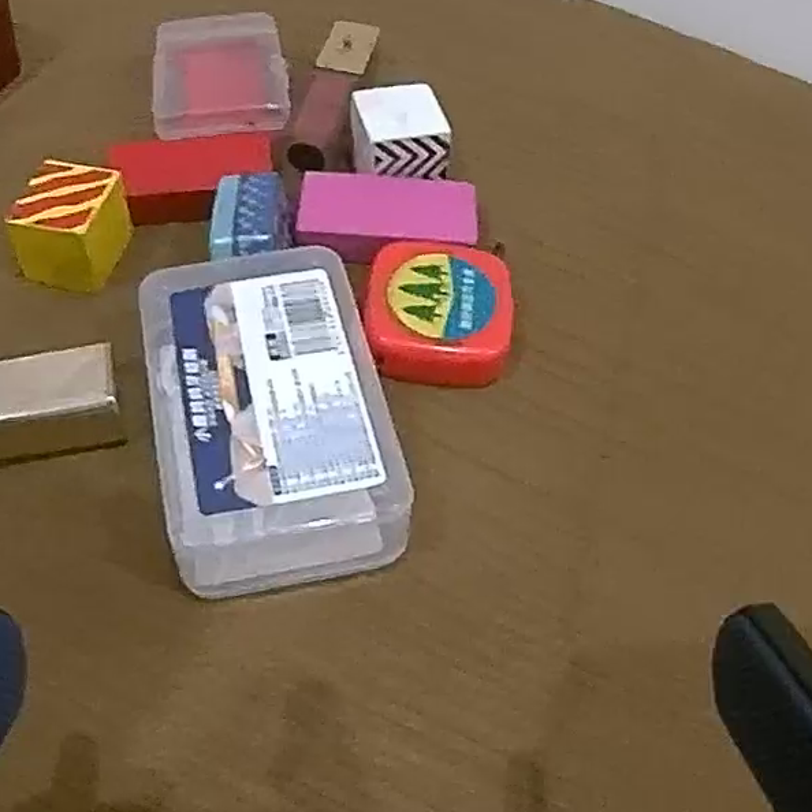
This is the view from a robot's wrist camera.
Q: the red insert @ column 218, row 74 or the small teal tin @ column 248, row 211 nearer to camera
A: The small teal tin.
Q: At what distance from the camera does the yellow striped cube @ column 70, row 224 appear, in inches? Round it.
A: 10 inches.
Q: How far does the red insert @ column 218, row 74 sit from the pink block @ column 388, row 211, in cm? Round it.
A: 10 centimeters.
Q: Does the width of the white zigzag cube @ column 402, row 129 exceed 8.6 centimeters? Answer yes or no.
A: No.
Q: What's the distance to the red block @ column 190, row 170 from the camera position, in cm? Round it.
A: 29 centimeters.
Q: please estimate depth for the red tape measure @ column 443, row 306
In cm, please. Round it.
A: 25 centimeters.
